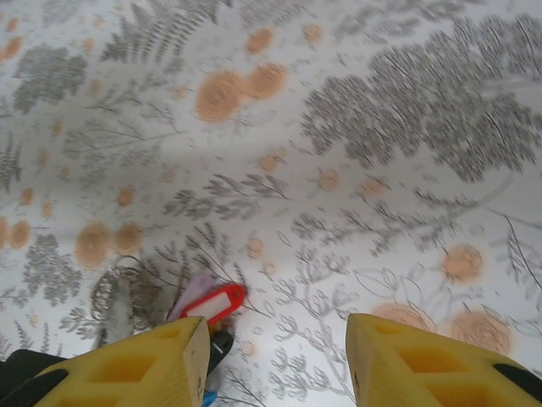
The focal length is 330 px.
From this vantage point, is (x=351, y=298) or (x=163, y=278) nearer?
(x=351, y=298)

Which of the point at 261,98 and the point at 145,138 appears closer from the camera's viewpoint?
the point at 261,98

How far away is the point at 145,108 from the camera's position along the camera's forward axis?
0.304m

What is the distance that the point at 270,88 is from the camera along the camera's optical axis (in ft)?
0.843

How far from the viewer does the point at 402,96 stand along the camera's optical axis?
21.7 centimetres

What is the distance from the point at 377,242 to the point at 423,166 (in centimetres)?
5.5

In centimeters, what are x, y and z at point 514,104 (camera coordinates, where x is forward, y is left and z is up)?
(19.1, -14.1, 5.8)

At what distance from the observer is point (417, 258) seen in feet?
0.640

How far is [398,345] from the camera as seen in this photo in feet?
0.233

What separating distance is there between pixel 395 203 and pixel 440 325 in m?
0.074

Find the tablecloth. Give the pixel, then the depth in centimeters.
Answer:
[381, 127], 21.8 centimeters

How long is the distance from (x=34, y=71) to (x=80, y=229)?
222 mm

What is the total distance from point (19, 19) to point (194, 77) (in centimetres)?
31.6

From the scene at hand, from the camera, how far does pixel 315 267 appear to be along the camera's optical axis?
8.53 inches

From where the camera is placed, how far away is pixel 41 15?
15.88 inches

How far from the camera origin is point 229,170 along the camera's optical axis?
256 mm

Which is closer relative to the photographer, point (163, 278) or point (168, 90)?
point (163, 278)

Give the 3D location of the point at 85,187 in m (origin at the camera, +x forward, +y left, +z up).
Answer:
(0.313, 0.179, 0.015)
